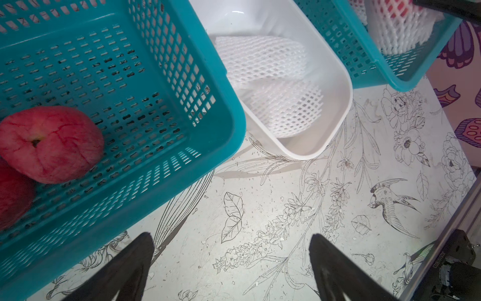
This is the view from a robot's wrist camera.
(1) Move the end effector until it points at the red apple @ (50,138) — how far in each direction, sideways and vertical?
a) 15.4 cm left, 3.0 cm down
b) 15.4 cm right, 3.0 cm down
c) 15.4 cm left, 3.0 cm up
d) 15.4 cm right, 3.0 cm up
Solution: c
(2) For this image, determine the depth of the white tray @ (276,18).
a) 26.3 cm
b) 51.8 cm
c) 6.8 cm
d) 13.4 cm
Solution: a
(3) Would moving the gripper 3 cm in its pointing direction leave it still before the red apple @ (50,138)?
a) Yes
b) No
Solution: a
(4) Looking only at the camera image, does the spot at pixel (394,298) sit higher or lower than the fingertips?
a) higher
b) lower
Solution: b
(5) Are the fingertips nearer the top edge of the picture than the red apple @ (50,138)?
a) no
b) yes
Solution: a
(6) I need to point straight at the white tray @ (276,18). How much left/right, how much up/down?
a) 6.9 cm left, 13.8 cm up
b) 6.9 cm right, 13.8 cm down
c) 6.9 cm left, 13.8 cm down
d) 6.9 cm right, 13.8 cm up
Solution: d
